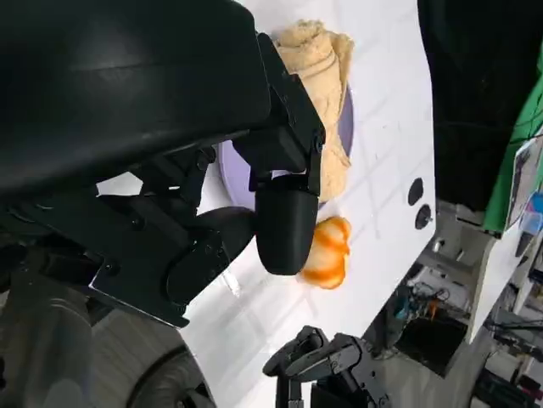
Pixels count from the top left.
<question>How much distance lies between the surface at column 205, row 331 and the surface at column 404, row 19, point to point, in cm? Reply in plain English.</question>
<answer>The surface at column 404, row 19 lies at a distance from the surface at column 205, row 331 of about 50.3 cm.</answer>
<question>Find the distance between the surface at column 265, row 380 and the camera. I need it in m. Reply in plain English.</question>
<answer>The distance between the lens and the surface at column 265, row 380 is 0.487 m.</answer>
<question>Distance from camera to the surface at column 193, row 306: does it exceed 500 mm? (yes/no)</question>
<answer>no</answer>
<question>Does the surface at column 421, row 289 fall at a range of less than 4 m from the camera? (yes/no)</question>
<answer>yes</answer>
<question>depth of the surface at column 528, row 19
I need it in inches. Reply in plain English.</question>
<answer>In this image, the depth of the surface at column 528, row 19 is roughly 26.3 in.</answer>
